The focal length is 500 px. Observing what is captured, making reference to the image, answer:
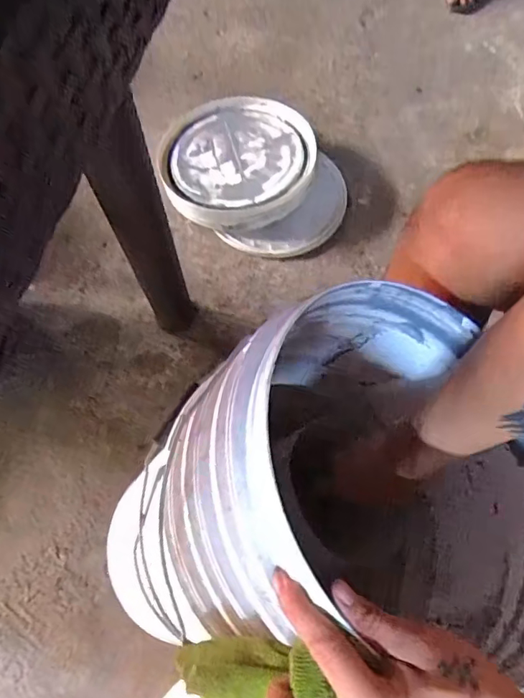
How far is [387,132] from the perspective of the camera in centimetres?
119.1

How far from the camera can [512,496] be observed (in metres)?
0.450

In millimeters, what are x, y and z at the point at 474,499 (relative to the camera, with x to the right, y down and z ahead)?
(202, 142, 474)

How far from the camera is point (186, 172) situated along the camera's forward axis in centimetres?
102.2

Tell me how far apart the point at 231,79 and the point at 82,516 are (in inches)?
43.56

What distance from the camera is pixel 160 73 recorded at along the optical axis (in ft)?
3.915

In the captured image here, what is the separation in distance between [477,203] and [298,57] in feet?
3.477

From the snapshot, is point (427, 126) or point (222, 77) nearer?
point (427, 126)

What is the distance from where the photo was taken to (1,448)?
0.832 m

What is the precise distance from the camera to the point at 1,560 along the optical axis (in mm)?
773

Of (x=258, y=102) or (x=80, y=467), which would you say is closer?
(x=80, y=467)

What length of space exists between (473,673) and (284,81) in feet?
4.430

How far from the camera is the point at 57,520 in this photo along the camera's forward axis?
79.7 cm

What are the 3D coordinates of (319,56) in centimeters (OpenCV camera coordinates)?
(14.4, -73.8, 126.1)

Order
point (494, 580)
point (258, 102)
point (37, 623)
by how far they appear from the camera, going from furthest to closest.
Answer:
1. point (258, 102)
2. point (37, 623)
3. point (494, 580)

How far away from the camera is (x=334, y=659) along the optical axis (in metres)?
0.249

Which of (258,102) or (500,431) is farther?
(258,102)

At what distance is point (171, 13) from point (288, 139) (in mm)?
605

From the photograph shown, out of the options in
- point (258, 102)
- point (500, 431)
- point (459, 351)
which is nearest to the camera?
point (500, 431)

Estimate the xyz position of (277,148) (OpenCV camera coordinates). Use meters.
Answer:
(0.032, -0.419, 1.046)

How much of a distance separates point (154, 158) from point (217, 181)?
0.529 ft

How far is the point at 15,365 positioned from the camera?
0.890m

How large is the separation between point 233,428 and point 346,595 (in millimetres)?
114
